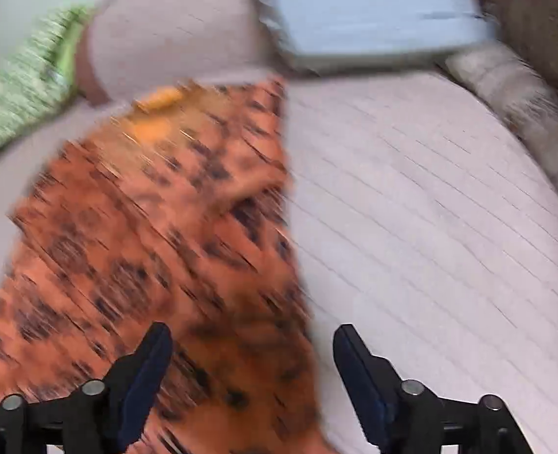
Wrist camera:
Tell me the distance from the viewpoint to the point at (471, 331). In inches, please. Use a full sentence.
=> The depth of the point at (471, 331) is 7.9 inches.
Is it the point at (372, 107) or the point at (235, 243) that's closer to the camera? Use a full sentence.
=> Checking the point at (372, 107) against the point at (235, 243), the one with less depth is the point at (235, 243).
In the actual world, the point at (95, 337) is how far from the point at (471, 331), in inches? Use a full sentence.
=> The point at (471, 331) lies at a distance from the point at (95, 337) of about 12.8 inches.
